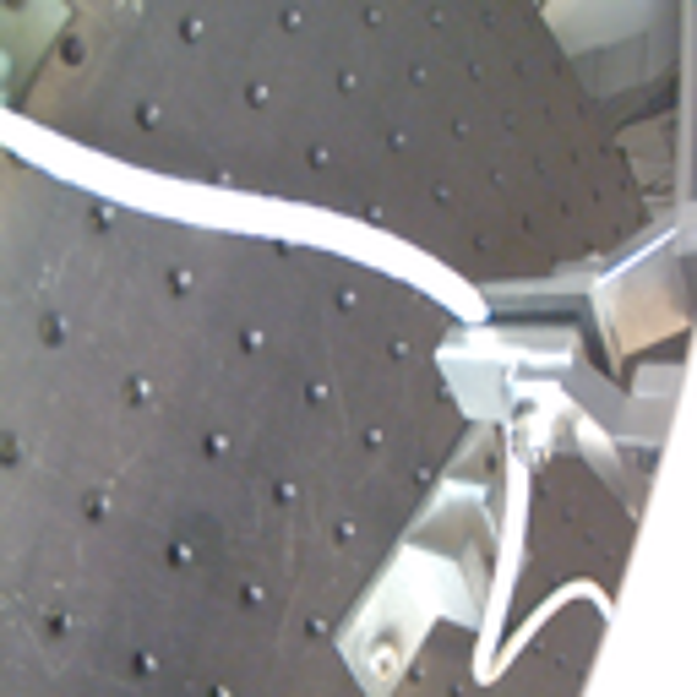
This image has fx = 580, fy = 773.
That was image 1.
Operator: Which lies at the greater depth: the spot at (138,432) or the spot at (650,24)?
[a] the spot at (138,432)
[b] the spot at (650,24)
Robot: b
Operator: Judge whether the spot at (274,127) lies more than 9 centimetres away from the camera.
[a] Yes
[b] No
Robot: a
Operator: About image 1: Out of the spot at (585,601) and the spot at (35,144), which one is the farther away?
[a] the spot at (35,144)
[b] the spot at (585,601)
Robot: b
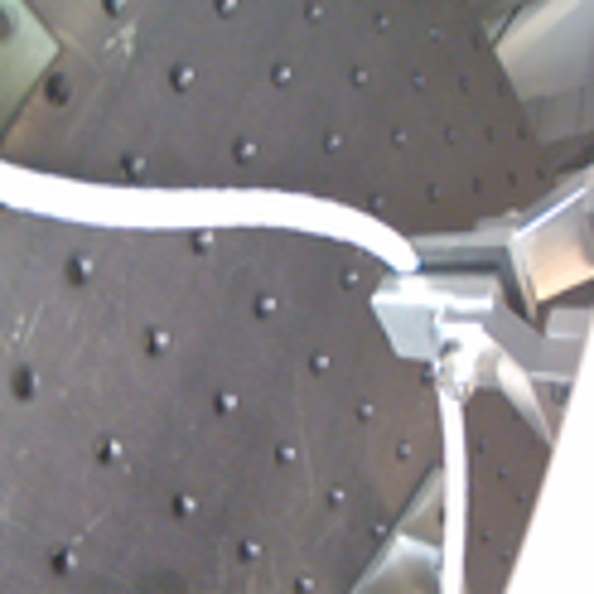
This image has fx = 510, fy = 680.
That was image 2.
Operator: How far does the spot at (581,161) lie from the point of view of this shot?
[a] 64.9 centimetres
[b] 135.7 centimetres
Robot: a
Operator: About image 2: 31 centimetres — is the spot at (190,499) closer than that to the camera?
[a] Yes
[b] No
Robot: a
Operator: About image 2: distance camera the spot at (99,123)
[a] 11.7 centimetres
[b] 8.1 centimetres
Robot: a
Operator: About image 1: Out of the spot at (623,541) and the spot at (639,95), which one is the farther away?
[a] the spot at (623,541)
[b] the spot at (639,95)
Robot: b
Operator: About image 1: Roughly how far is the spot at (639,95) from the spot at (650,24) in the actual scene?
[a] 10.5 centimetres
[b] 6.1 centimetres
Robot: a
